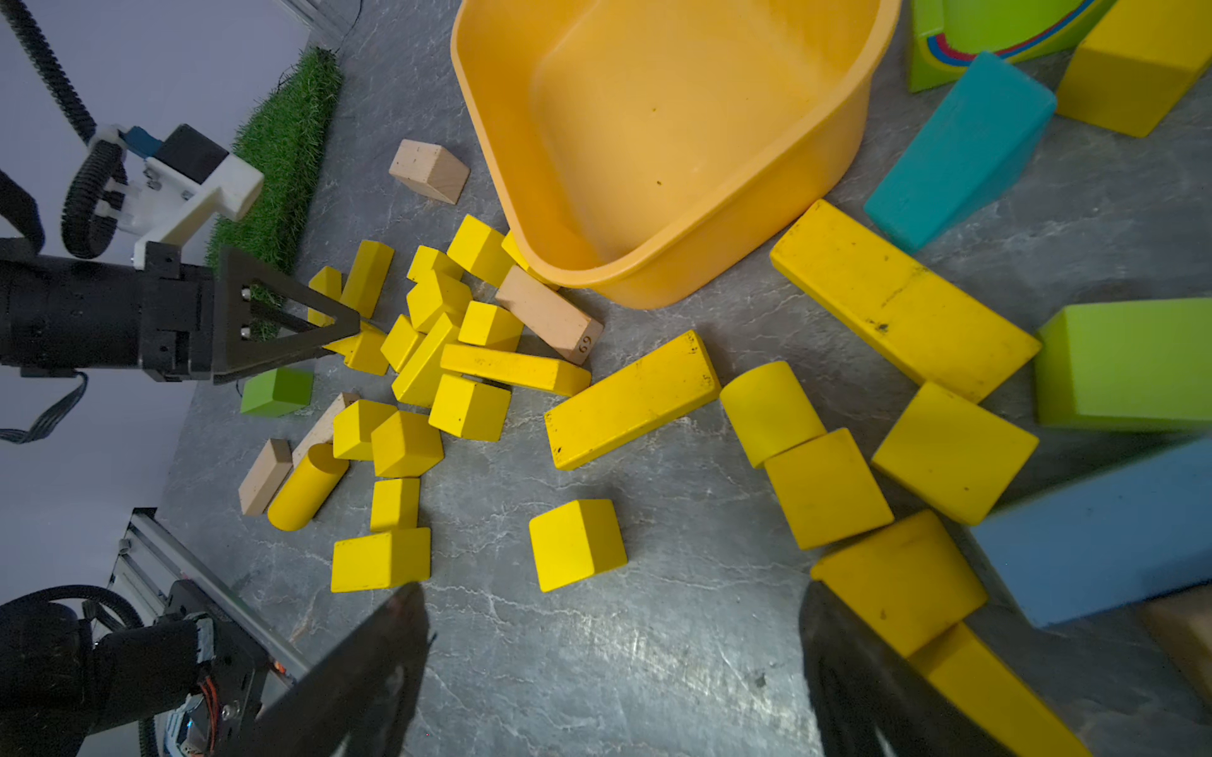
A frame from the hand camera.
Before I pick it up, is the long yellow bar near (666, 385) wider than 6 cm?
=> no
How far is the yellow rounded block near (764, 398) from me, looking through this camera in centimeters? Number only.
=> 15.9
What's the physical length of the long yellow bar near (666, 385) in centimeters? Number only.
=> 8.9
